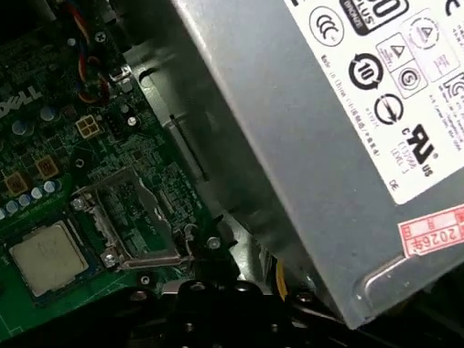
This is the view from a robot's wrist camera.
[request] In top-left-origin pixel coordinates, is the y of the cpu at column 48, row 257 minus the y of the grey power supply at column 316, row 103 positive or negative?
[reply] positive
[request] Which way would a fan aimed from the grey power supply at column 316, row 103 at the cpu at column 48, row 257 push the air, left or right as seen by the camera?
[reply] left
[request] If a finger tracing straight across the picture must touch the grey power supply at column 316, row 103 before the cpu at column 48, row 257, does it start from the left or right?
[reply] right
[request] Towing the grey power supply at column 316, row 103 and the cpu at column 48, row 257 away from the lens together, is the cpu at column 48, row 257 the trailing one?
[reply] no
